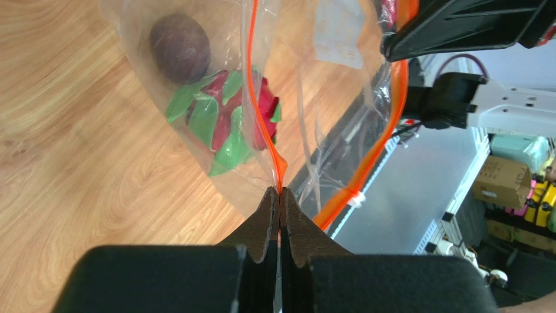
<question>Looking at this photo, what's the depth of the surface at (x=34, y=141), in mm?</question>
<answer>About 249 millimetres.</answer>
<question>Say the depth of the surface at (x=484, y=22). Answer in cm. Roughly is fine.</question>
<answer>Its depth is about 17 centimetres.</answer>
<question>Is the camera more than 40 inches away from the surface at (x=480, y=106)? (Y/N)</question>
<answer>N</answer>
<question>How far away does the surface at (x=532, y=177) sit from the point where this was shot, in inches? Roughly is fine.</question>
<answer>The depth is 116 inches.</answer>
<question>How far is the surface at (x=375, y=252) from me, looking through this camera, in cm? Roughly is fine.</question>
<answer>Looks like 64 centimetres.</answer>
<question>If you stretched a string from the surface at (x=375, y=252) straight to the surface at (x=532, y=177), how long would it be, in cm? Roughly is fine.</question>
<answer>I'd say 335 centimetres.</answer>
